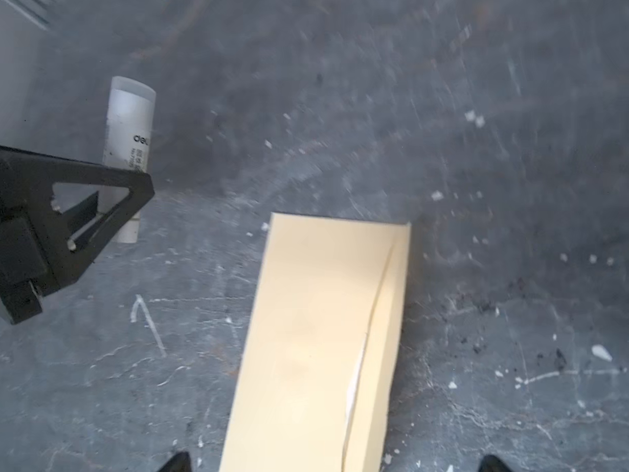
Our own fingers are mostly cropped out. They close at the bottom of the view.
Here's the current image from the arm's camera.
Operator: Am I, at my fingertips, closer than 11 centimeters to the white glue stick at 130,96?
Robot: no
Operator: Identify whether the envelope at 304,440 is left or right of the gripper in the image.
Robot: left
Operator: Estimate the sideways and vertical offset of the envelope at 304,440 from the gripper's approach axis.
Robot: 0.8 inches to the left, 4.6 inches down
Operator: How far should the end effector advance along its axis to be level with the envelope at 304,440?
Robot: 4.1 inches
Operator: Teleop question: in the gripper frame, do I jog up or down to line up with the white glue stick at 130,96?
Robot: up
